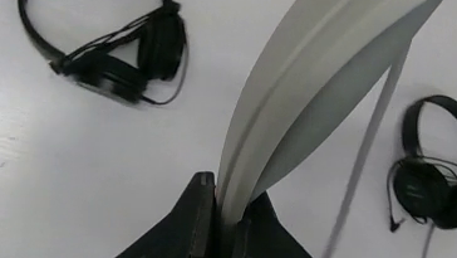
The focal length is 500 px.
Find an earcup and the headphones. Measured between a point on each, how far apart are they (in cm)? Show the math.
Earcup: pixel (419, 184), depth ~ 60.9 cm
Headphones: pixel (91, 64), depth ~ 45.0 cm
Offset across the image ~ 37.7 cm
Depth offset = 60.9 - 45.0 = 15.9 cm
Total distance = sqrt(offset across the image**2 + depth offset**2) = sqrt(37.7**2 + 15.9**2) = 40.9 cm
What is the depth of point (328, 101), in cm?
11.0
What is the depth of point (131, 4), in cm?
51.8
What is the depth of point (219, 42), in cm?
56.1
